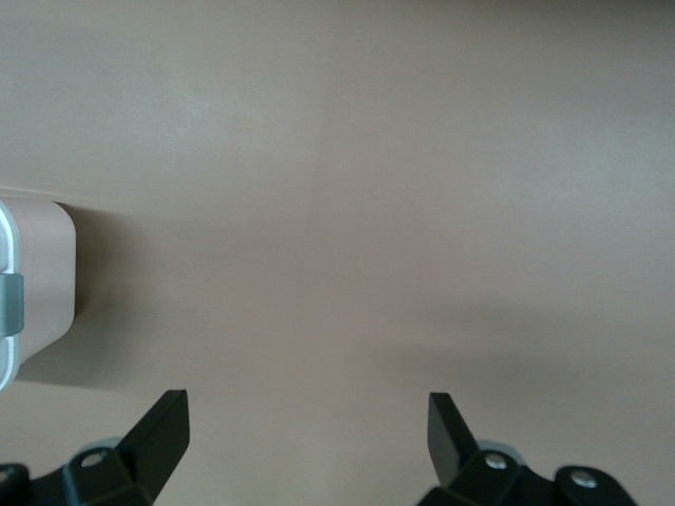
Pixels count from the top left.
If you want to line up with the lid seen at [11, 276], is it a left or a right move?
Left, I think.

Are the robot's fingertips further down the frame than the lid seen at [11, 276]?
Yes.

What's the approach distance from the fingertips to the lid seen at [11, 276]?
Approx. 248 mm.

